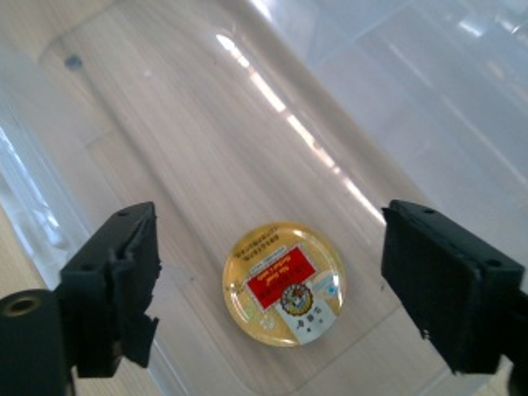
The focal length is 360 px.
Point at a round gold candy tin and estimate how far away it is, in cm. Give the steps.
Position in the image: (282, 281)
Edge pixels: (283, 223), (283, 345)
Size in the image = 345 - 223 = 122 px
Physical size ≈ 6.7 cm
Distance = focal length * physical size / size in the image = 360 * 6.7 / 122 = 19.8 cm
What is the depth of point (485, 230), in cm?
23.1
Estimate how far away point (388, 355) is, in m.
0.214
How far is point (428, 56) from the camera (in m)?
0.263
